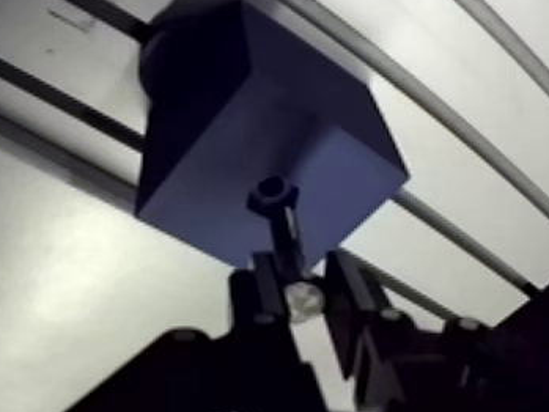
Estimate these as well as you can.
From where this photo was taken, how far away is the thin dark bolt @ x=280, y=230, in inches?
7.8 inches
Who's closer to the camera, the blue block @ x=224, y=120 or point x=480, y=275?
the blue block @ x=224, y=120
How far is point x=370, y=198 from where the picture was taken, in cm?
22.5 centimetres
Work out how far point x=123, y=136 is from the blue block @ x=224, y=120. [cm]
10.2 centimetres
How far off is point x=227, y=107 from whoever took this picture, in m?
0.196 metres
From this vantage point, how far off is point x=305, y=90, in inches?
8.3 inches
